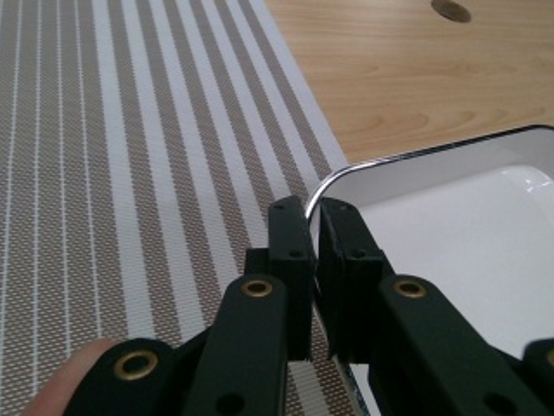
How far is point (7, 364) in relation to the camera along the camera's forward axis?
15.5 centimetres

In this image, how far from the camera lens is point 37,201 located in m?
0.196

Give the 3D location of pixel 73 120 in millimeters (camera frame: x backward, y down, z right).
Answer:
(-231, -54, -125)

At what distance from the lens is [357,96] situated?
0.992 ft

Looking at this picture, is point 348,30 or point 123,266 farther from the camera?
point 348,30

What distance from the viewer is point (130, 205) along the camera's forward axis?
0.206 m

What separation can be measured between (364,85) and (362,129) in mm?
53

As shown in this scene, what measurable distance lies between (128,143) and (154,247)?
74 millimetres

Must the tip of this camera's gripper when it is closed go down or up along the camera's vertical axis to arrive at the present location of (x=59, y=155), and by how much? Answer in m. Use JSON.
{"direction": "up", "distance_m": 0.038}

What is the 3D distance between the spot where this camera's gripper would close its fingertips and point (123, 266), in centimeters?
11.5

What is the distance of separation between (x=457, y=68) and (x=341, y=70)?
0.126m

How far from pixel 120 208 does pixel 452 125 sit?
0.259 meters

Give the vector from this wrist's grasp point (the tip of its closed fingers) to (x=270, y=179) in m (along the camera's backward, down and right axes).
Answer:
(-0.123, -0.025, -0.013)

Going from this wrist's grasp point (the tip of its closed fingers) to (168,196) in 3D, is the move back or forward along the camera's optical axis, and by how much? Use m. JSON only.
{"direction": "forward", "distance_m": 0.100}

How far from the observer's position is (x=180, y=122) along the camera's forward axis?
0.247 m

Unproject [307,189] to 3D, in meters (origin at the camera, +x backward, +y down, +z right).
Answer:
(-0.238, -0.012, 0.019)

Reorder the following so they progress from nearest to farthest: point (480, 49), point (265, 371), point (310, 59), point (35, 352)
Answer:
point (265, 371) → point (35, 352) → point (310, 59) → point (480, 49)

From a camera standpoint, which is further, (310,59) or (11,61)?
(310,59)

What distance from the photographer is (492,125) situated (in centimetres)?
31.8

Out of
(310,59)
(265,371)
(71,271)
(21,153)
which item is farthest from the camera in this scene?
(310,59)

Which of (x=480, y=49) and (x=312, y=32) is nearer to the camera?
(x=312, y=32)

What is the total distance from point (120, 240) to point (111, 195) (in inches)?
1.16

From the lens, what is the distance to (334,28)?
0.352 meters

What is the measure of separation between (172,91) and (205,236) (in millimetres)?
118

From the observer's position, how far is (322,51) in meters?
0.327

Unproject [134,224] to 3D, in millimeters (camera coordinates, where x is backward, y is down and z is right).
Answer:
(-200, 9, -76)

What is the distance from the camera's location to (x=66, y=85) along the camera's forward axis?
24.5 cm
